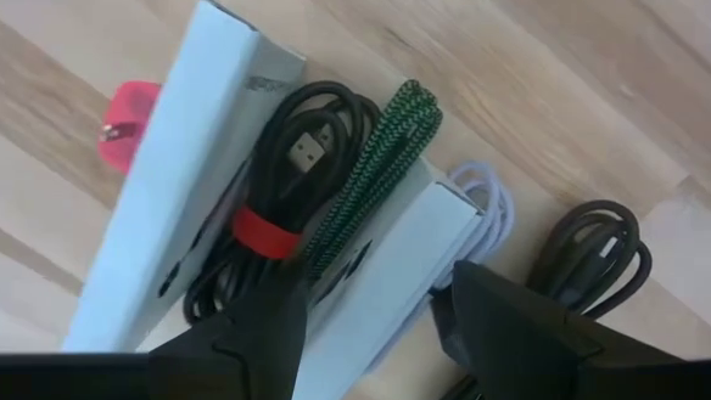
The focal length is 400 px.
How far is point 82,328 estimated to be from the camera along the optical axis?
104 millimetres

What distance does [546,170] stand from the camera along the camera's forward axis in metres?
0.18

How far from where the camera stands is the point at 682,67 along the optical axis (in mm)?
166

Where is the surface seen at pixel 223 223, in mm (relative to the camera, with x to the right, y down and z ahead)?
(-56, 10, 166)

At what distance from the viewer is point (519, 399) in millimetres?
75

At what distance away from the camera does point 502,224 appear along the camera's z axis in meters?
0.17

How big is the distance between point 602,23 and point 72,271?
10.64 inches

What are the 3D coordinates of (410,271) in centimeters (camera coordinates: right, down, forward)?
(1.4, 1.8, 9.9)

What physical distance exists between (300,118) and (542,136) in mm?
105

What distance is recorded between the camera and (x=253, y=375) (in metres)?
0.06

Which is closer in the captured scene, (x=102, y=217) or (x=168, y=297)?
(x=168, y=297)

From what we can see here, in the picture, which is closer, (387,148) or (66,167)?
(387,148)

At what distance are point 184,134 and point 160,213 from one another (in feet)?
0.07

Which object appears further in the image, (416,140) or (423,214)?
(416,140)

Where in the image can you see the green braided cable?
[379, 168]

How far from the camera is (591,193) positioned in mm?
180

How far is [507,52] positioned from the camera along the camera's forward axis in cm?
16.7

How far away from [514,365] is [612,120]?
141 mm
